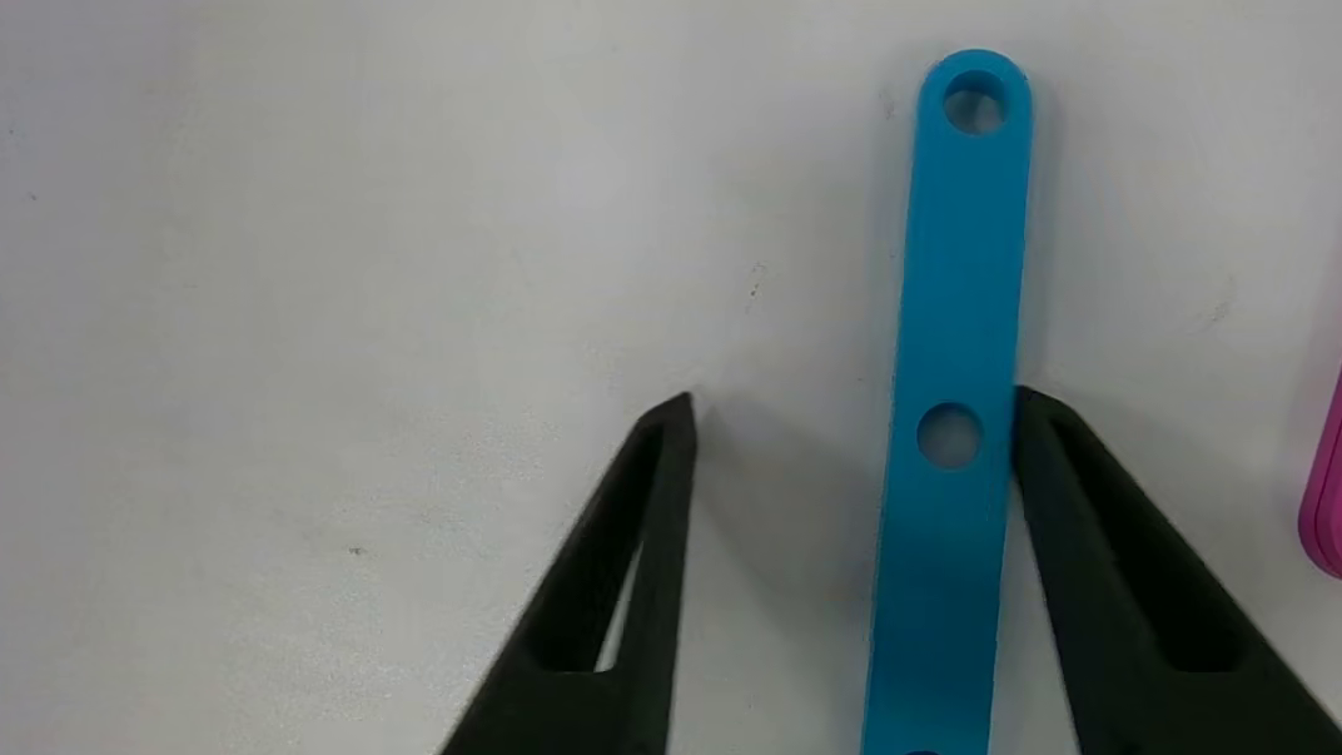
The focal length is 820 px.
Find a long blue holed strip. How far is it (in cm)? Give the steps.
Location: (942, 530)
Opposite edges: (890, 441), (1009, 451)
Span in pixels = sqrt((1009 - 890)**2 + (451 - 441)**2) = 119 px
Actual span ~ 1.8 cm
Depth = focal length * actual span / span in pixels = 820 * 1.8 / 119 = 12.4 cm
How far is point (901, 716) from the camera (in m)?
0.118
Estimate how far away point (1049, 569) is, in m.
0.118
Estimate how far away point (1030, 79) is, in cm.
13.1
